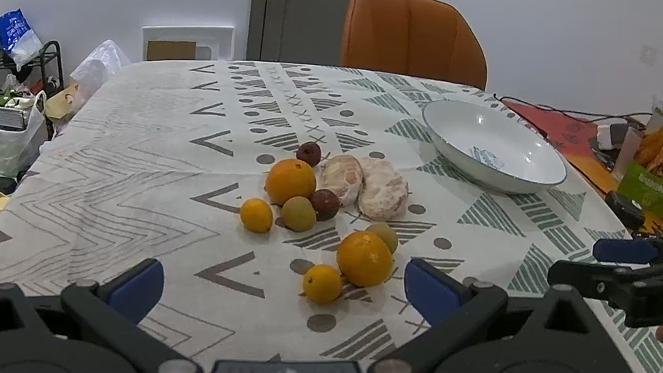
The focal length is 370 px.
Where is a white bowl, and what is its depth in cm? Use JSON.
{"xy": [494, 149], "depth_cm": 45.1}
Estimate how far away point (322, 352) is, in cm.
19.5
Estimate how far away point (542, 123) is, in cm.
63.2
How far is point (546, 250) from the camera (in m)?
0.289
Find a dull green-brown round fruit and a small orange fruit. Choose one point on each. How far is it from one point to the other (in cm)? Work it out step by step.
Dull green-brown round fruit: pixel (299, 218), depth ≈ 27.8 cm
Small orange fruit: pixel (362, 254), depth ≈ 23.2 cm
Offset in the image plane ≈ 4.4 cm
Depth offset = 27.8 - 23.2 = 4.6 cm
Total distance = √(offset in the image plane² + depth offset²) = √(4.4² + 4.6²) = 6.4 cm
